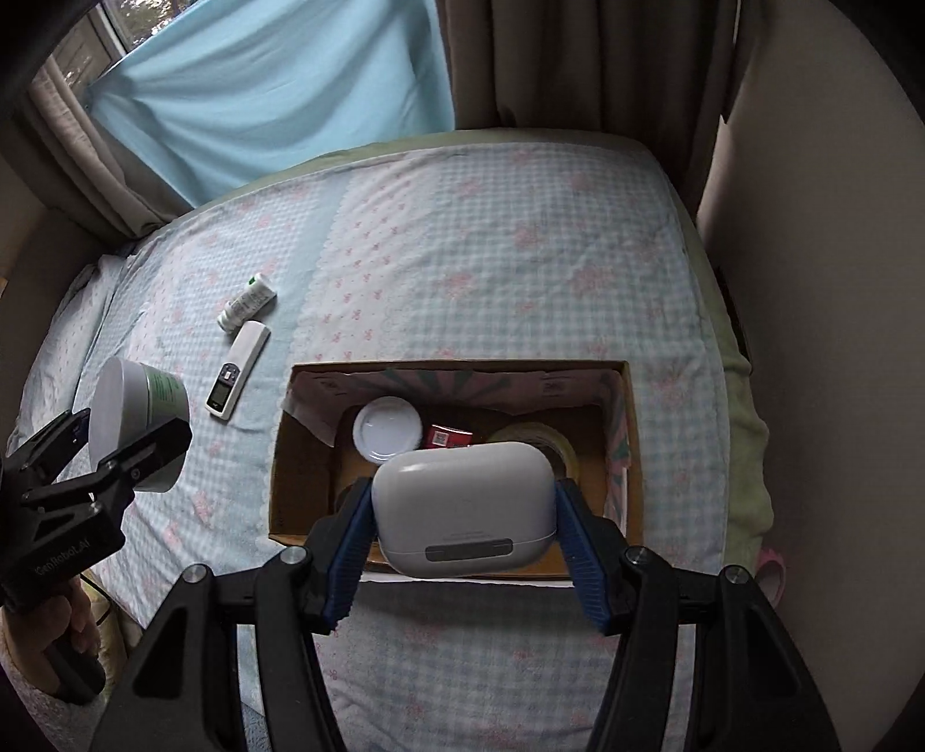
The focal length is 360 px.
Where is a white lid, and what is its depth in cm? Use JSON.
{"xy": [386, 431], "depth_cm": 33.4}
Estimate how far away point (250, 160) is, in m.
0.81
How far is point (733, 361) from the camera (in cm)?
35.2
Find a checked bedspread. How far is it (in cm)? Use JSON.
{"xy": [520, 260], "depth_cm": 43.6}
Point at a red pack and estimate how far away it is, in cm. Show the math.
Pixel: (447, 437)
Opposite edges: (425, 436), (472, 436)
Size in the image = 472 - 425 = 47 px
Real size ≈ 4.6 cm
Depth = focal length · real size / size in the image = 360 · 4.6 / 47 = 35.2 cm
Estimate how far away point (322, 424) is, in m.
0.36
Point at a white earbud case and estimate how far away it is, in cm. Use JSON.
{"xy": [466, 509], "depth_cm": 9.6}
